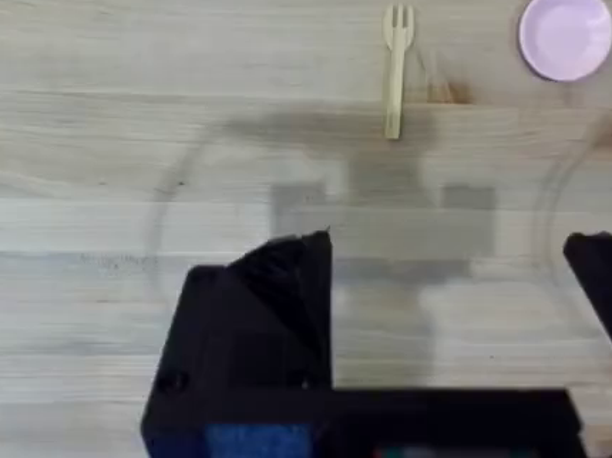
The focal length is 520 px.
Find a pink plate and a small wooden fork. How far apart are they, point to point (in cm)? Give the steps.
Pink plate: at (568, 23), depth ≈ 44.1 cm
Small wooden fork: at (400, 14), depth ≈ 44.0 cm
Offset in the image plane ≈ 14.3 cm
Depth offset = 44.1 - 44.0 = 0.1 cm
Distance = sqrt(offset in the image plane^2 + depth offset^2) = sqrt(14.3^2 + 0.1^2) = 14.3 cm
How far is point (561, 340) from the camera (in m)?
0.47
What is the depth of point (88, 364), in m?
0.46
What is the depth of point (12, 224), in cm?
44.9
